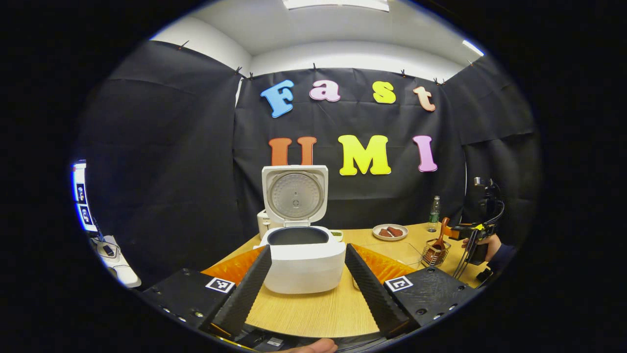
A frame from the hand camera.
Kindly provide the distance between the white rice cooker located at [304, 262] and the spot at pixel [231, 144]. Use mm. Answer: ~957mm
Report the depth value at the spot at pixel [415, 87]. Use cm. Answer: ~81.0cm
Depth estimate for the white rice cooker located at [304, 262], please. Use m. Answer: ~0.283m
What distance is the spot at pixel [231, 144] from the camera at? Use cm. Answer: ~93.5cm
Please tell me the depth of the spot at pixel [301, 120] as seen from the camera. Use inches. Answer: ~37.9in
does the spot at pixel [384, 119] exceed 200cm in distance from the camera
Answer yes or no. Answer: no
